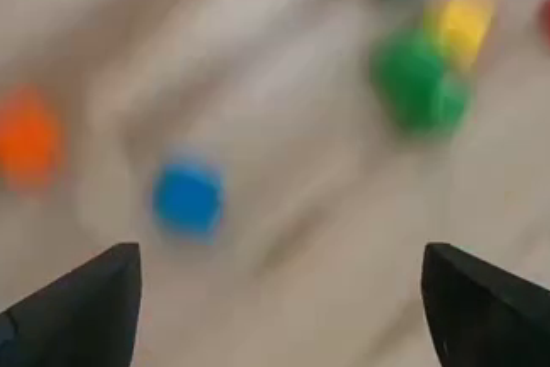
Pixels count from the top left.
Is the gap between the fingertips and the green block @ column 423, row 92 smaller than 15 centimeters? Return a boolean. False
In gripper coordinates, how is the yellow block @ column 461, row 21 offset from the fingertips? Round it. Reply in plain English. 12 centimeters to the right, 3 centimeters up and 23 centimeters forward to reach the yellow block @ column 461, row 21.
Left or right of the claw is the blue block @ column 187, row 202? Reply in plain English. My answer: left.
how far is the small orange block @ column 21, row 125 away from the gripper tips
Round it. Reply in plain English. 21 centimeters from the fingertips.
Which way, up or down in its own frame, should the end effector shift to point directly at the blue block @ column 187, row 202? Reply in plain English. In the gripper frame, the vertical direction toward the blue block @ column 187, row 202 is down.
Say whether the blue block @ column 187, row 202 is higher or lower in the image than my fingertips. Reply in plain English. In the image, the blue block @ column 187, row 202 appears higher than the fingertips.
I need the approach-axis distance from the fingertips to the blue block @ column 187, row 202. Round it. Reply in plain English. 18 centimeters in the pointing direction.
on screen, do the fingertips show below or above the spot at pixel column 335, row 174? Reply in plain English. The fingertips appear below the spot at pixel column 335, row 174 in the picture.
